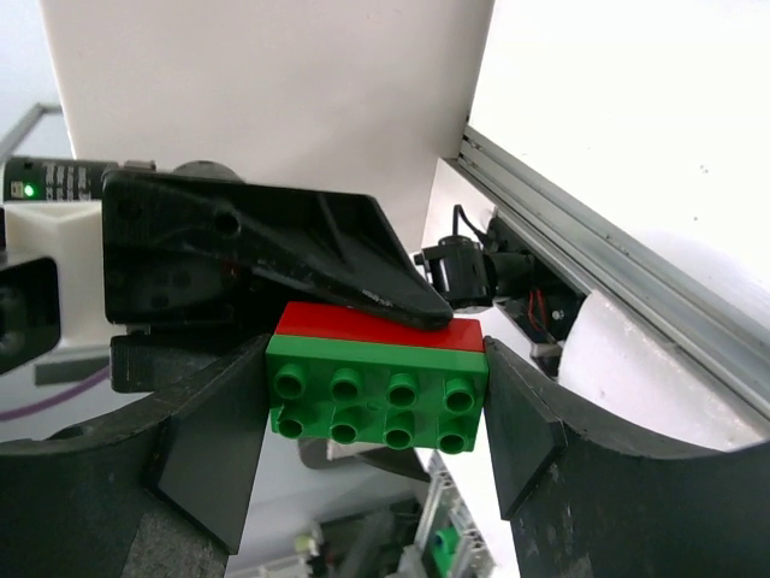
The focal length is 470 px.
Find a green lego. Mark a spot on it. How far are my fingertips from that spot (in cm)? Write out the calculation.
Where the fingertips would meet: at (377, 346), depth ≈ 14.9 cm
Green lego: at (379, 397), depth ≈ 13.4 cm
Ahead = object depth − fingertip depth = 13.4 − 14.9 = -1.5 cm
Right of the fingertips ≈ 0.1 cm
Down from the fingertips ≈ 1.3 cm
Straight-line distance = √(ahead² + right² + down²) = √((-1.5)² + 0.1² + 1.3²) = 2.0 cm
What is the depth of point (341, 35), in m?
0.650
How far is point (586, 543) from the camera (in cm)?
6.8
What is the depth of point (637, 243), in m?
0.456
